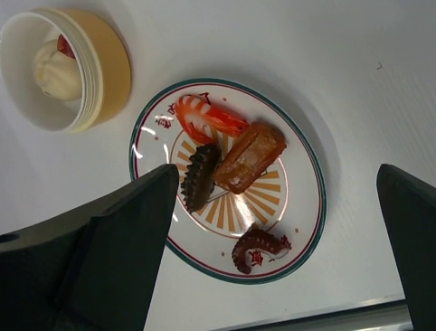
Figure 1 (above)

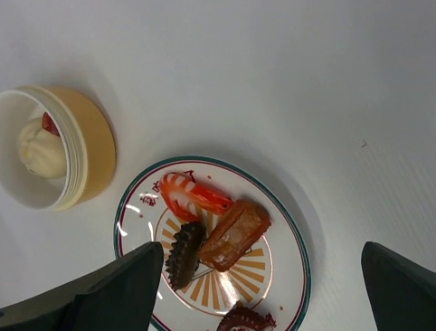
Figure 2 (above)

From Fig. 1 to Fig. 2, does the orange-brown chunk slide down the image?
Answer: yes
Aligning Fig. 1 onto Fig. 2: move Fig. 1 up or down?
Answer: down
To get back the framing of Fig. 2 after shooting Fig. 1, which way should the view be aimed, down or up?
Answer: up
